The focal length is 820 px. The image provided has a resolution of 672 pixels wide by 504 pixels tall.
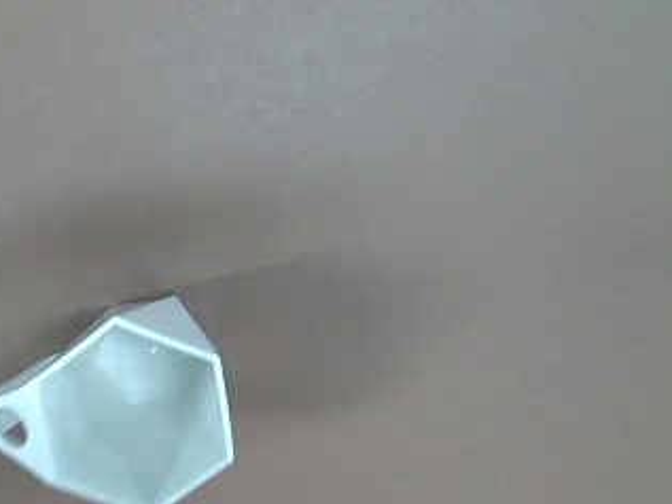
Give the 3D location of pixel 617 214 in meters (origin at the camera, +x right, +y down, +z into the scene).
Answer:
(0.138, -0.018, 0.430)

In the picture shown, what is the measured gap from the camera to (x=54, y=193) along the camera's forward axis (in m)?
0.393

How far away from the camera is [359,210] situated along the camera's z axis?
0.414 m

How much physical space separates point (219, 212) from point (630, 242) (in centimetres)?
20.6

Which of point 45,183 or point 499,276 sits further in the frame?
point 499,276

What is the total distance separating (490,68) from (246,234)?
0.463ft

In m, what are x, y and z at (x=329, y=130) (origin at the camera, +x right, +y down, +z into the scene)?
(-0.004, -0.059, 0.406)

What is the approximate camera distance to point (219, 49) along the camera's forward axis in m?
0.393

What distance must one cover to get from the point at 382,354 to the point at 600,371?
11.4cm

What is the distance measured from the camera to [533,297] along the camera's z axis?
1.418ft

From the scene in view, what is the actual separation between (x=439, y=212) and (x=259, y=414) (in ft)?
0.452

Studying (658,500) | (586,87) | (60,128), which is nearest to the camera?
(60,128)

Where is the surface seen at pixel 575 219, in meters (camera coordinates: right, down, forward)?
(0.117, -0.015, 0.428)

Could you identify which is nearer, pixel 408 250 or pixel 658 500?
pixel 408 250

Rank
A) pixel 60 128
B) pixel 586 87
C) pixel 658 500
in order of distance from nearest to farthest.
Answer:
pixel 60 128
pixel 586 87
pixel 658 500

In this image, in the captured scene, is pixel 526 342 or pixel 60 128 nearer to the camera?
pixel 60 128

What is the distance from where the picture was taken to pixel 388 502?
0.441 metres

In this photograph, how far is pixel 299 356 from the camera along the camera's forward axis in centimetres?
42.2

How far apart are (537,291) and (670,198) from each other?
0.079 m

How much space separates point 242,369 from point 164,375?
42 mm

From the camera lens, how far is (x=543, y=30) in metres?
0.411

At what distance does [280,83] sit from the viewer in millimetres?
399

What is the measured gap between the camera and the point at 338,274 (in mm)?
418
